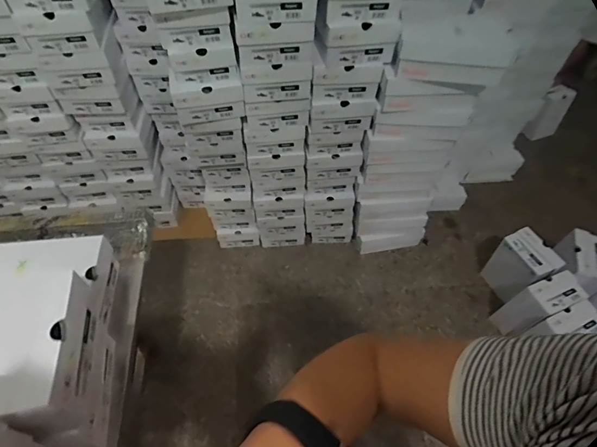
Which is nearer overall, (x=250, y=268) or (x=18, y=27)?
(x=18, y=27)

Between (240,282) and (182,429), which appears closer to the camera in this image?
(182,429)

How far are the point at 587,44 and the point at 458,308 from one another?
1195 mm

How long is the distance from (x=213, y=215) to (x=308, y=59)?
743mm

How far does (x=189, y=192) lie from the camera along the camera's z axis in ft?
5.582

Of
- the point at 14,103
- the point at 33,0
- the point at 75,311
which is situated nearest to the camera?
the point at 75,311

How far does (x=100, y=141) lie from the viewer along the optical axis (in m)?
1.343

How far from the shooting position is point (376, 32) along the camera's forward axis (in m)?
0.992

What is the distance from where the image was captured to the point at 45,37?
3.364 ft

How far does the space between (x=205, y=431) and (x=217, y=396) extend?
109 millimetres

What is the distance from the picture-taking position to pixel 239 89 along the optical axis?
41.68 inches

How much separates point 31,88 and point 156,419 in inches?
43.21

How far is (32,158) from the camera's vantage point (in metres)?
1.351

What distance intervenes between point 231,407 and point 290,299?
442 millimetres

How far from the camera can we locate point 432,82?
1007 mm

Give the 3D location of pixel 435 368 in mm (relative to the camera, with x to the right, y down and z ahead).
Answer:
(108, 114, 299)

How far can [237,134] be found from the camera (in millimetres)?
1185

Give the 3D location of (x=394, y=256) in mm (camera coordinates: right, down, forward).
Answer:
(409, 139, 1620)

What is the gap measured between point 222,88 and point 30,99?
0.639m

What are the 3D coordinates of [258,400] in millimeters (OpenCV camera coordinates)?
(-135, 604, 1298)

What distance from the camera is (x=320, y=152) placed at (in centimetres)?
126.5

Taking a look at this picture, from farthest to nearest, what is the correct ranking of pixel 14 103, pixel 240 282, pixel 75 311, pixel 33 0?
pixel 240 282 > pixel 14 103 > pixel 33 0 > pixel 75 311

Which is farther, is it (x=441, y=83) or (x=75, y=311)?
(x=441, y=83)
